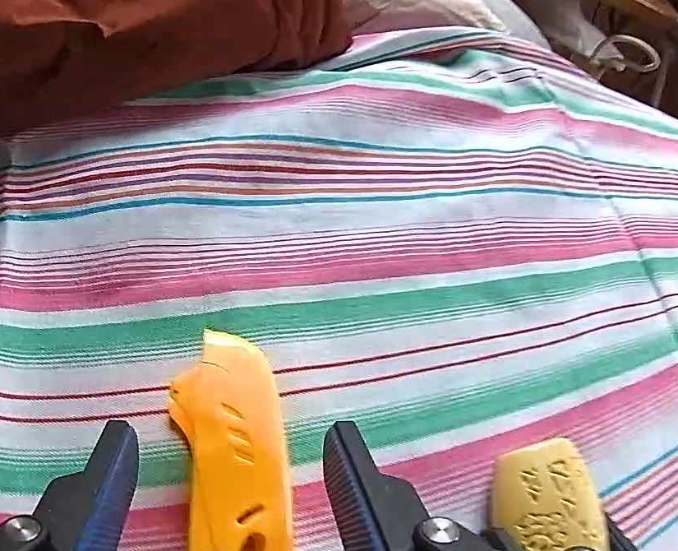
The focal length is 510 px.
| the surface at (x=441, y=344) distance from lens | 19 centimetres. |
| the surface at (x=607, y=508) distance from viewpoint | 17 centimetres. |
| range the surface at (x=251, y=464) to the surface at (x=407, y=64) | 26 centimetres. |
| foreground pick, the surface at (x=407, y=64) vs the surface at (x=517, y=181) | The surface at (x=517, y=181). |
